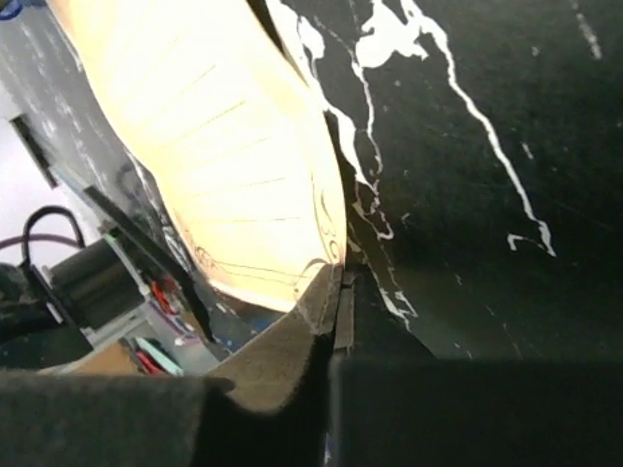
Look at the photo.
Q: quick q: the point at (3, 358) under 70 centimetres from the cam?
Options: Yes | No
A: Yes
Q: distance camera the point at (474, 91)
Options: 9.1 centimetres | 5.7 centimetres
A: 9.1 centimetres
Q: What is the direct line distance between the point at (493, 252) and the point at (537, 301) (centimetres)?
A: 1.2 centimetres
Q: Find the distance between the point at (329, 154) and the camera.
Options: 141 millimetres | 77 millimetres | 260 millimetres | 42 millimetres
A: 141 millimetres
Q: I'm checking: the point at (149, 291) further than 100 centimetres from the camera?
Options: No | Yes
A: No
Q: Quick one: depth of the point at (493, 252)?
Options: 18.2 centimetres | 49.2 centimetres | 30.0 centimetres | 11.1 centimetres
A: 11.1 centimetres
